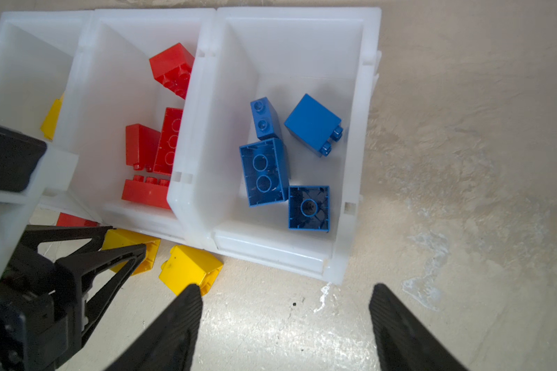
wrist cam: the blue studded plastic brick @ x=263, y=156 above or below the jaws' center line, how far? 1.1cm up
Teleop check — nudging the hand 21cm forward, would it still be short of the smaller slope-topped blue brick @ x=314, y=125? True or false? false
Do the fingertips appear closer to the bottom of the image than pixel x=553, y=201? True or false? true
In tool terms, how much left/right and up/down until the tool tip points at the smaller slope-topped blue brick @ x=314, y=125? 2.2cm to the right and 2.9cm up
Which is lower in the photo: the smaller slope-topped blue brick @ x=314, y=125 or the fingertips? the fingertips
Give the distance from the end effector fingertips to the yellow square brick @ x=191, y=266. ~14.6cm
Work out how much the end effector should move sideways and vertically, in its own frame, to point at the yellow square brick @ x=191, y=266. 8.6cm to the left and 7.9cm down
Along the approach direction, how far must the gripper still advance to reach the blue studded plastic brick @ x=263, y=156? ~11.1cm
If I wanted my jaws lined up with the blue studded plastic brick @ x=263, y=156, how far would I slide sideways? 2.0cm to the left
